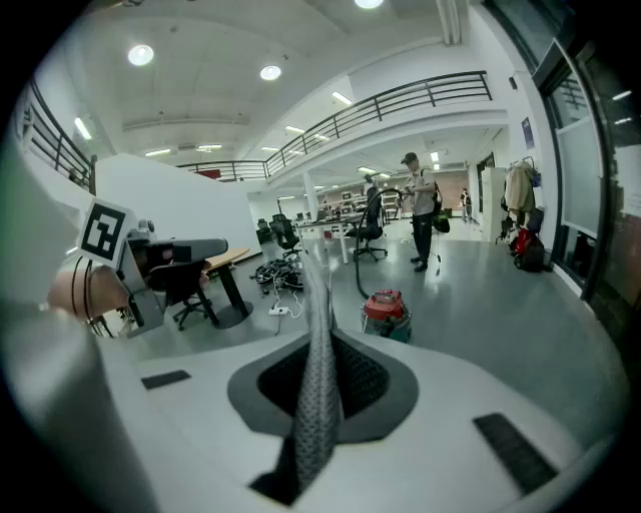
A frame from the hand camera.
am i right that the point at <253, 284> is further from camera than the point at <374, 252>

nope

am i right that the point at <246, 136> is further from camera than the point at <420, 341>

yep

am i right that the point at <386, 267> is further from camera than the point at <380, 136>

nope

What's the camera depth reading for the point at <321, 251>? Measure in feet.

The point at <321, 251> sits 12.4 ft from the camera.

